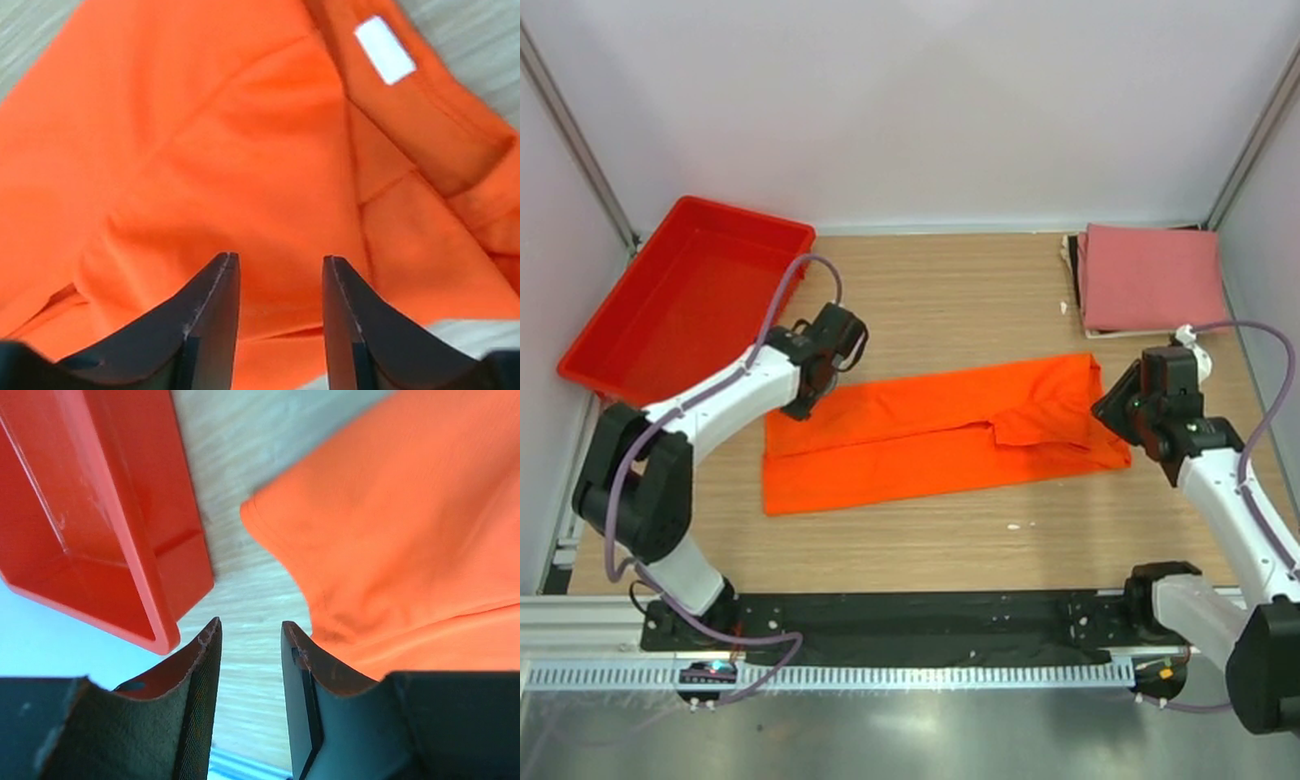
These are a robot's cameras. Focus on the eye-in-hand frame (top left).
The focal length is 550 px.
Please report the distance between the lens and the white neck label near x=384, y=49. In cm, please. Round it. Roughly 21 centimeters.
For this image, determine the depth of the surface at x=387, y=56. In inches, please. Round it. Somewhere near 8 inches.
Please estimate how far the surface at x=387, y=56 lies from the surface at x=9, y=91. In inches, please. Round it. approx 9 inches
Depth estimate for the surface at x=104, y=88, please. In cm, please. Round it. It's 29 centimeters away.
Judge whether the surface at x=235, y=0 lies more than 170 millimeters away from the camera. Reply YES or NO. YES.
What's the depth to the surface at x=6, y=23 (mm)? Depth: 317 millimeters.
